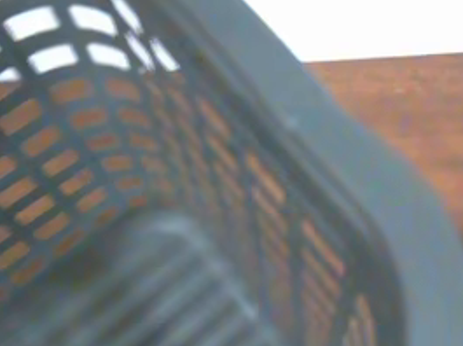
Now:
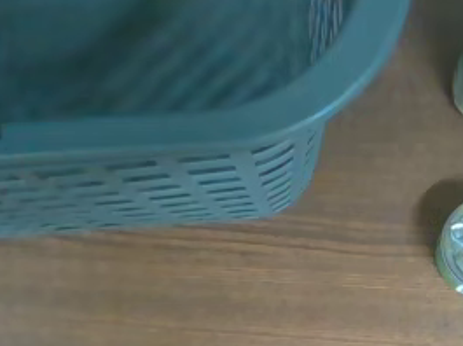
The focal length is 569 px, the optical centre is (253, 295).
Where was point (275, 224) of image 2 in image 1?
out of view
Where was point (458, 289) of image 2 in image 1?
out of view
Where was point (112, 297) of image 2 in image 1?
out of view
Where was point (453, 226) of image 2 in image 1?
out of view
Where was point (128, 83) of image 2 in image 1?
out of view
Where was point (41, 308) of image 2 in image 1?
out of view
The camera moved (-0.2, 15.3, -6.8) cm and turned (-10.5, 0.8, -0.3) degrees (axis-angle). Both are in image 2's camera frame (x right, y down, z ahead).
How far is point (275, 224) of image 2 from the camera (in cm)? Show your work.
Match in image 1: out of view, so can't triangulate
Depth ≈ 48.6 cm
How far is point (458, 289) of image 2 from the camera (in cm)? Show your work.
Match in image 1: out of view, so can't triangulate
Depth ≈ 45.0 cm
